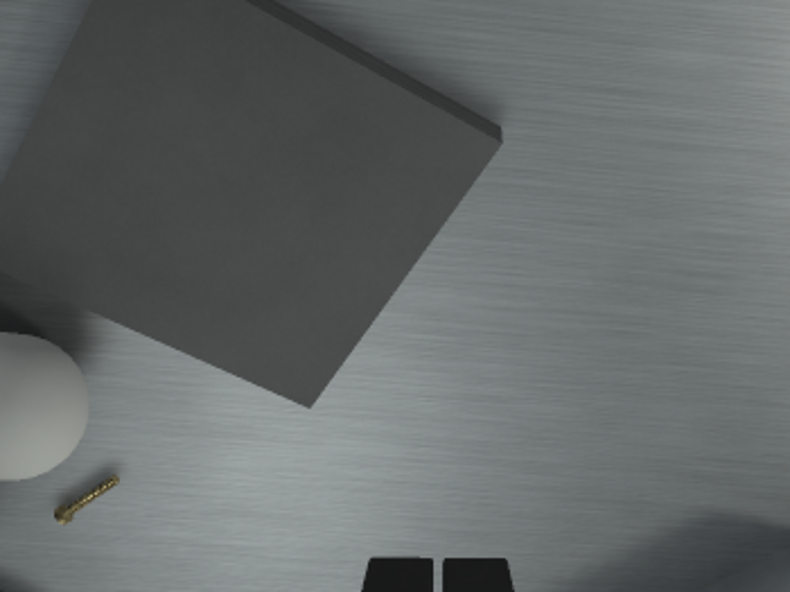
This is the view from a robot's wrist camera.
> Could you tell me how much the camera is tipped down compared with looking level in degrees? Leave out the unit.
55
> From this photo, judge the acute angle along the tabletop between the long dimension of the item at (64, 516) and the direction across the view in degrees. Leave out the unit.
41
